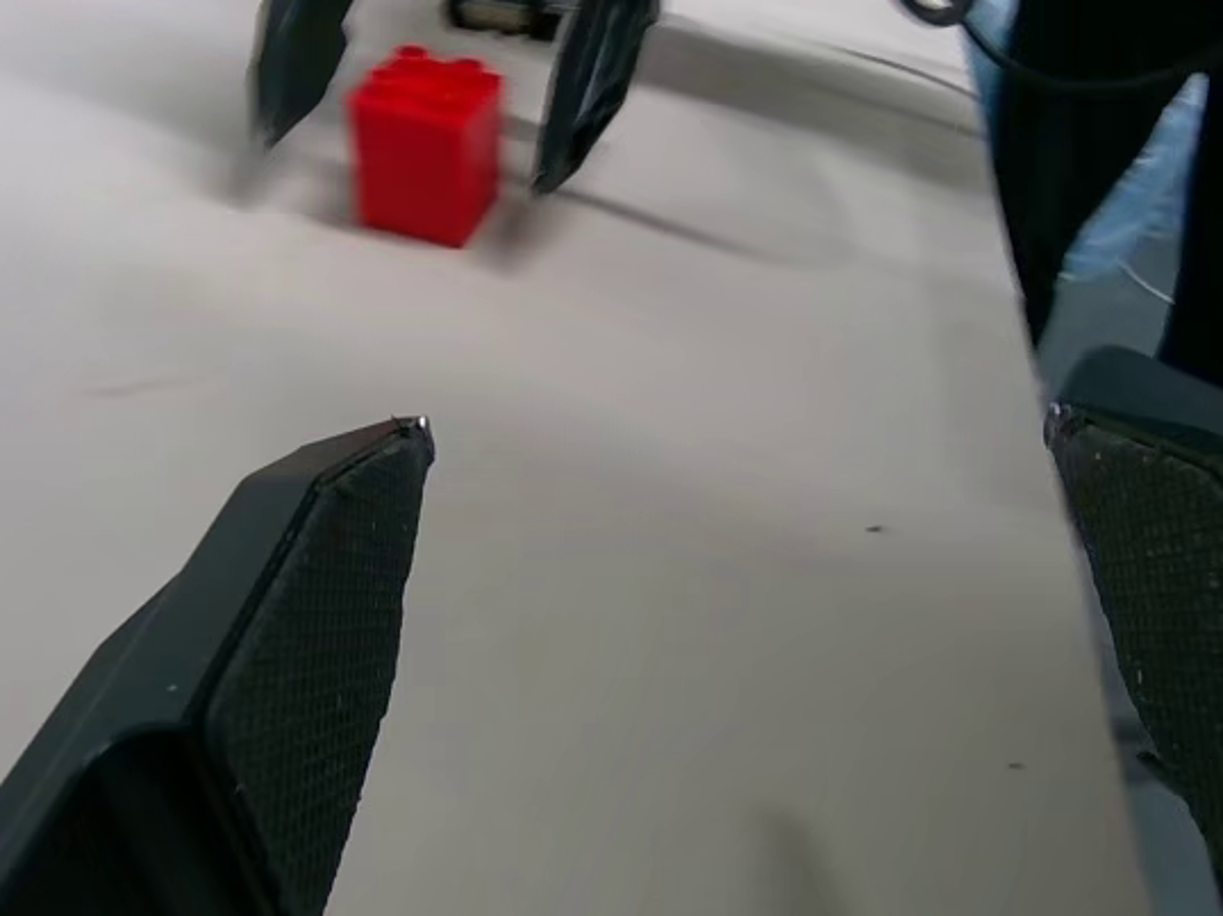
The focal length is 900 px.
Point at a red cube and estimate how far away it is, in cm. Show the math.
Position in the image: (426, 146)
Edge pixels: (420, 238), (428, 50)
Size in the image = √((428 − 420)² + (238 − 50)²) = 188 px
Physical size ≈ 4.8 cm
Distance from the camera = focal length × physical size / size in the image = 900 × 4.8 / 188 = 23.0 cm
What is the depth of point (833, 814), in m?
0.140
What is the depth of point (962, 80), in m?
0.382
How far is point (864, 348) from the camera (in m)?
0.230
